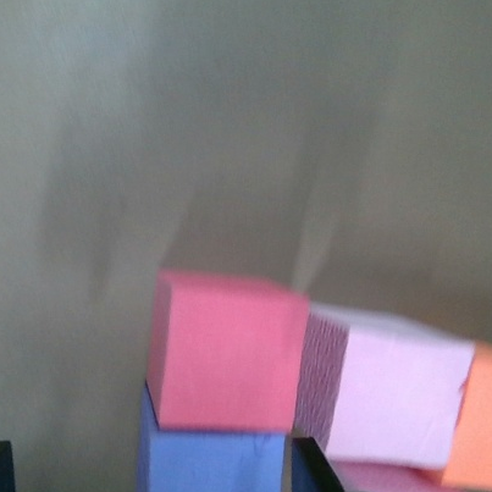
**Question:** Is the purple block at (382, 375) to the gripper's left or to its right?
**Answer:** Right, judging by the image.

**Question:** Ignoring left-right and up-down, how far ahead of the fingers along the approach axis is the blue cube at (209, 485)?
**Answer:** 2.5 cm in the pointing direction.

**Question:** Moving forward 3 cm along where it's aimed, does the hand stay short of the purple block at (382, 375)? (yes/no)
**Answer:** Yes

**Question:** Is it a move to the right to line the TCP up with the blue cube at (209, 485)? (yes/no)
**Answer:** Yes

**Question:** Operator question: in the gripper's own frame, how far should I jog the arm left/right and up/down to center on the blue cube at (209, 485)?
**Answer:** It's 2.1 cm right and 3.0 cm down in the gripper's frame.

